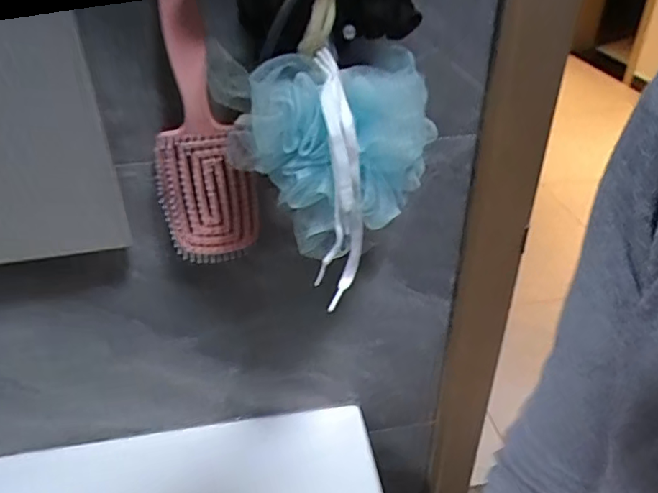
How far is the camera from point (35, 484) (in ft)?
2.00

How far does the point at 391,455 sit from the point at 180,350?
13.76 inches

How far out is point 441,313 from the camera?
24.63 inches

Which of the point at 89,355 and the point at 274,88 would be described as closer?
the point at 274,88

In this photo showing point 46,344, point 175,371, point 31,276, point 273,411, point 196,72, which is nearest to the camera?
point 196,72

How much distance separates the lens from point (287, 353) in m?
0.61

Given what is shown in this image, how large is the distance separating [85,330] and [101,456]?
184 mm

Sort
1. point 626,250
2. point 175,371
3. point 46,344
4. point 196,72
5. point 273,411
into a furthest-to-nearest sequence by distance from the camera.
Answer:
point 273,411 → point 175,371 → point 46,344 → point 196,72 → point 626,250

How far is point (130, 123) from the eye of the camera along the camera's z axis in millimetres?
445

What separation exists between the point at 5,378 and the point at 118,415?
0.12 m

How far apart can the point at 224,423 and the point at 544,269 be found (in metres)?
0.40

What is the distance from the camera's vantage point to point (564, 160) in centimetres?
53.5

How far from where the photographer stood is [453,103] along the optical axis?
480 mm

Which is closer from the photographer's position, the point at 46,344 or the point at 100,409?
the point at 46,344

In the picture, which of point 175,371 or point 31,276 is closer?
point 31,276

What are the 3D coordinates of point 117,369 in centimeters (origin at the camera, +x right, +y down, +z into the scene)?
(-21.6, 12.6, 57.4)

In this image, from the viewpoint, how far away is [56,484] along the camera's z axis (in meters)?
0.61

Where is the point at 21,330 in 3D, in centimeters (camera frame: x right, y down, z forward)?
(-28.3, 7.8, 51.9)

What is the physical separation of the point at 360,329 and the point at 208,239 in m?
0.21

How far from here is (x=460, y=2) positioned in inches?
17.19

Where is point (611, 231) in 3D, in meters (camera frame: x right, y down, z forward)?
(0.126, -0.007, 0.251)

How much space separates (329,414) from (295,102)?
43.7 centimetres

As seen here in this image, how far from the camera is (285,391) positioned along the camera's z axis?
2.111ft
